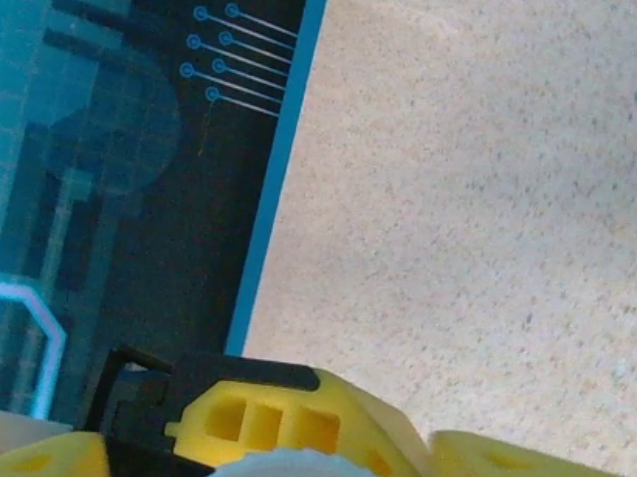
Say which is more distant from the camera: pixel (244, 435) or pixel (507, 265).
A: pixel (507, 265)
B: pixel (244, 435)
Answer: A
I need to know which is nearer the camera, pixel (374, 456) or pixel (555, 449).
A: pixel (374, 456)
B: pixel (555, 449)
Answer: A
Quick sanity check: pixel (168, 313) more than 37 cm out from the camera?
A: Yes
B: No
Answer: A
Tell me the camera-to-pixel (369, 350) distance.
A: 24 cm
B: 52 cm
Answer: B
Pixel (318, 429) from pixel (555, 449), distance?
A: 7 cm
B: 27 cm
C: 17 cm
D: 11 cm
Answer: B
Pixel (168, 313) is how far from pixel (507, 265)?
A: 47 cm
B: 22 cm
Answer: A
